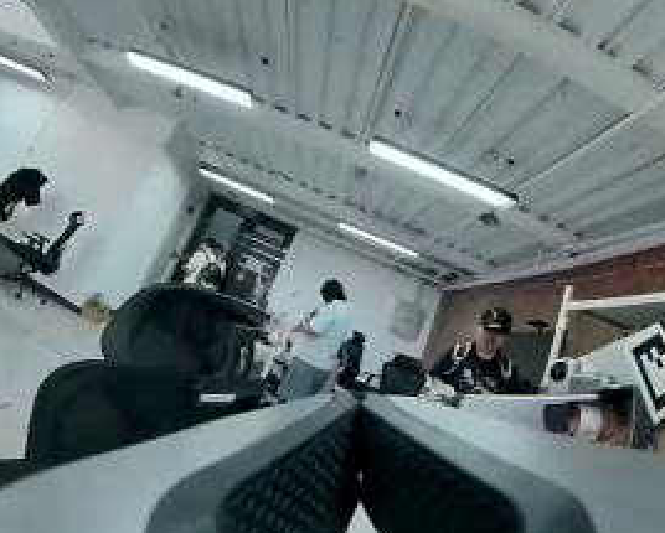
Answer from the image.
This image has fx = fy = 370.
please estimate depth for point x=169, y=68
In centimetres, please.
256.7 cm
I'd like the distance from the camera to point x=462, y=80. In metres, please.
2.164 m
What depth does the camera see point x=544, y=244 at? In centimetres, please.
398.6 cm
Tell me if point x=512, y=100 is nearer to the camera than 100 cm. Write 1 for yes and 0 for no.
0
